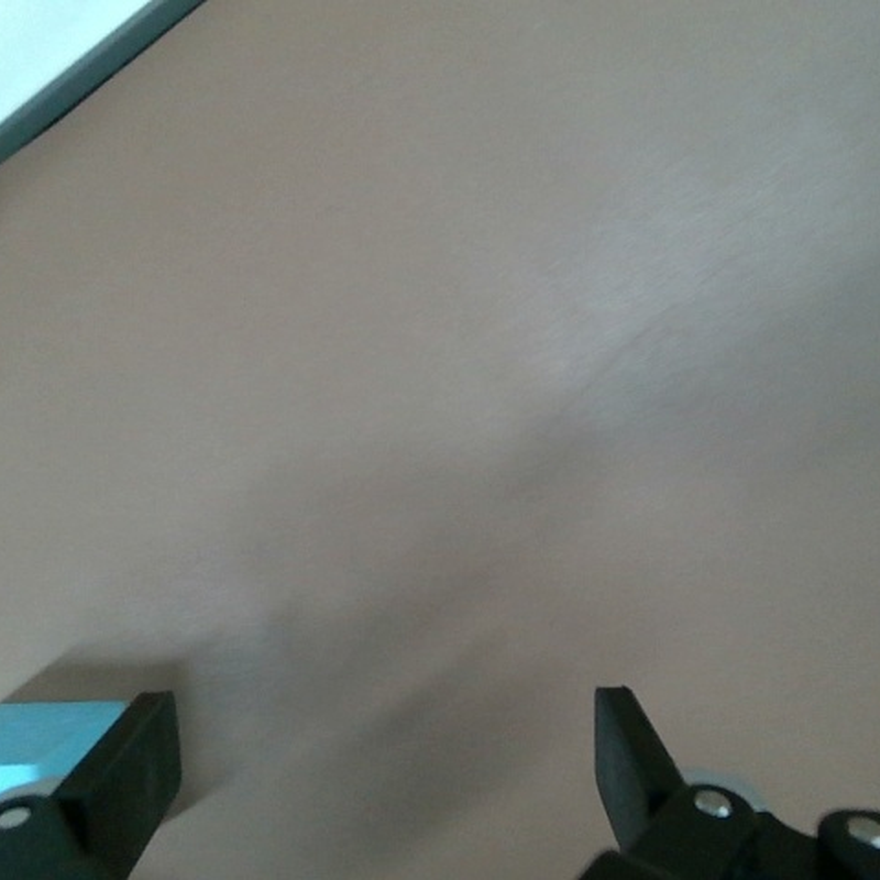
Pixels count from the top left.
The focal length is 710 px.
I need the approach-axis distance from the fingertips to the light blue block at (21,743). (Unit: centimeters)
About 9.4 cm along the axis.
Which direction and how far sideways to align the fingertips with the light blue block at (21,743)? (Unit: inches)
For the light blue block at (21,743): 5.6 in left.
